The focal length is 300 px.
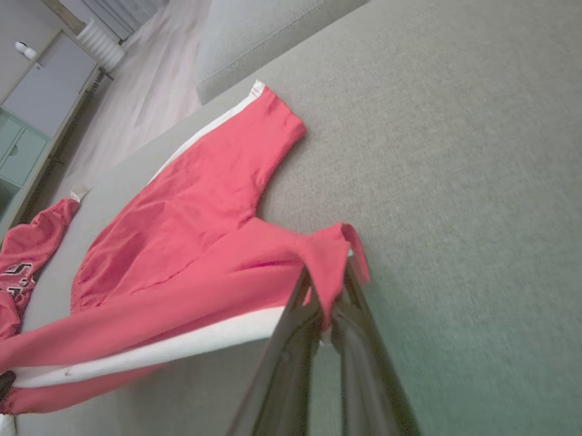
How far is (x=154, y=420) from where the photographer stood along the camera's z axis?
0.253 meters

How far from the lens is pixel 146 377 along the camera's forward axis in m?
0.273

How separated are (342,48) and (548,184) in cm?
26.2

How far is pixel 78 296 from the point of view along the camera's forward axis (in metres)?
0.327

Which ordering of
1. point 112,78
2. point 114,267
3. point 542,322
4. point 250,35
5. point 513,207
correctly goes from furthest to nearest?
point 112,78 > point 250,35 > point 114,267 > point 513,207 > point 542,322

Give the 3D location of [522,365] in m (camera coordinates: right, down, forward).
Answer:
(0.116, 0.074, 0.132)

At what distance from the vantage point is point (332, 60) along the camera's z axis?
0.334 m

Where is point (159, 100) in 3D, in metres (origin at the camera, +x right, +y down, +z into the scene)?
(-0.768, -0.688, 1.897)

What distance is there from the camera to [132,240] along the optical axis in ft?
1.109

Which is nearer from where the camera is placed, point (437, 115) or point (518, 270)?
point (518, 270)

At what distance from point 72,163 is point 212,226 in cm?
254.0

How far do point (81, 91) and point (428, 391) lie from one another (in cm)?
320.4

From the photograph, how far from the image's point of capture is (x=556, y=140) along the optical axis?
0.166 meters

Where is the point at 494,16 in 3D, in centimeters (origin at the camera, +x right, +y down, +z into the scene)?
(16.9, -16.9, 23.9)

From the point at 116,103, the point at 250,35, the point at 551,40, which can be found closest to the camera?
the point at 551,40

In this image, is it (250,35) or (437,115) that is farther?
(250,35)

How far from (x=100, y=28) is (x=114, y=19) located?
2.184 feet

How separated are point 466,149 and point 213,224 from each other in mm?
215

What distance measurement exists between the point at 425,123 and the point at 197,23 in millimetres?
2599

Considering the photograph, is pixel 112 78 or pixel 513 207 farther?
pixel 112 78

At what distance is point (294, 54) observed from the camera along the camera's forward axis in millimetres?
396

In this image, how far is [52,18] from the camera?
3031 mm

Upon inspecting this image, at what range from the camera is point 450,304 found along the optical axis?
0.161 metres
